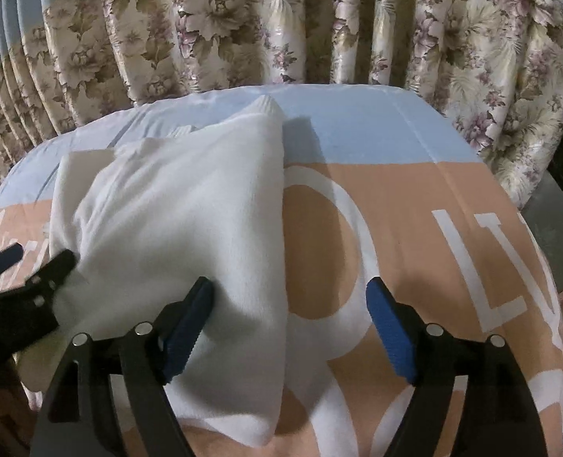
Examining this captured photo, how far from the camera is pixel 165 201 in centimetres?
14.2

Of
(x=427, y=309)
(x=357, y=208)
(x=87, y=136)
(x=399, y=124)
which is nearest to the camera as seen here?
(x=427, y=309)

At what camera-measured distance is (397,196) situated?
192mm

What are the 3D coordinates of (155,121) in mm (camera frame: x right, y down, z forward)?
(-197, -164, 315)

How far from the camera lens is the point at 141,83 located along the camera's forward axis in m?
0.505

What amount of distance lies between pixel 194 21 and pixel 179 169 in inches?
17.72

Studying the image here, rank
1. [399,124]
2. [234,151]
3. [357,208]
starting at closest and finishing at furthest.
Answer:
[234,151] < [357,208] < [399,124]

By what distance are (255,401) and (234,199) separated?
0.346 feet

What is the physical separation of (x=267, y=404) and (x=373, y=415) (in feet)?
0.200

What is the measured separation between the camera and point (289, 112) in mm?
290

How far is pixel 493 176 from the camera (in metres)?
0.204

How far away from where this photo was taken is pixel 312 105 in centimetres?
30.1

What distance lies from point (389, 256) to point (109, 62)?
86.2 centimetres

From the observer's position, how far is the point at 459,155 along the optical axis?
226 mm

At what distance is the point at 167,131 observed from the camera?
0.290 meters

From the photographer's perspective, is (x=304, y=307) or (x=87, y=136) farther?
(x=87, y=136)

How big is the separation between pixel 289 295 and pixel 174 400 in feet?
0.301

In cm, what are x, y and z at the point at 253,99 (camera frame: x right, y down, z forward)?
(-4.3, -19.2, 32.5)

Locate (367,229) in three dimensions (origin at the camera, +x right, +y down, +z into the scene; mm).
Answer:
(64, 1, 173)

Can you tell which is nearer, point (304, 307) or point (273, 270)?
point (273, 270)

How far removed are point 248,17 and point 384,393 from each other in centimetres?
68.8

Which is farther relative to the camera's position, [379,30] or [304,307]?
[379,30]

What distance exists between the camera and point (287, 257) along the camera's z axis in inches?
6.42
